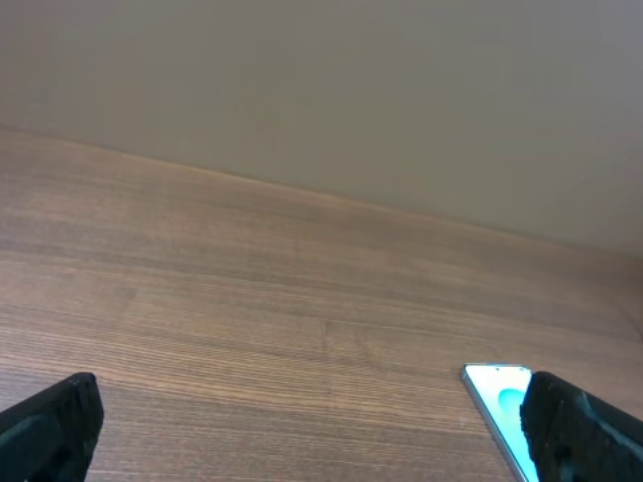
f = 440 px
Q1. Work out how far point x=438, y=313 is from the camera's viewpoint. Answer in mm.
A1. ~442 mm

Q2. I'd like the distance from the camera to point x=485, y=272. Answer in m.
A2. ~0.549 m

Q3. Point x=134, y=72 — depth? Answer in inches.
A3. ~21.1 in

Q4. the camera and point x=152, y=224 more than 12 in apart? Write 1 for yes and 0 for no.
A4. 1

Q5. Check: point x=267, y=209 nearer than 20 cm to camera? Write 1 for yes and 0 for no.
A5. 0

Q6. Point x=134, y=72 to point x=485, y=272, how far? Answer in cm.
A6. ~50.5 cm

